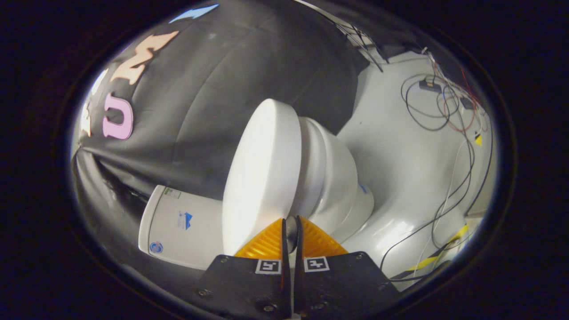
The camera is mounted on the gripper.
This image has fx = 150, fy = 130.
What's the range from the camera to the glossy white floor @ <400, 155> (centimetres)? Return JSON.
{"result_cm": 35.8}
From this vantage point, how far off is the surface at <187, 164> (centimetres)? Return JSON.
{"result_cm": 61.7}
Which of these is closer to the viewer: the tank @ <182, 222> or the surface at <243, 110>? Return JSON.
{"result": "tank @ <182, 222>"}
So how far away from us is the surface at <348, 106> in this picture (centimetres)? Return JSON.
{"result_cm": 60.4}
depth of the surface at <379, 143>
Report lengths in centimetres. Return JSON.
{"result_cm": 44.6}
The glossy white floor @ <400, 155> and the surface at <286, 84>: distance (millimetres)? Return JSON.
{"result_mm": 498}
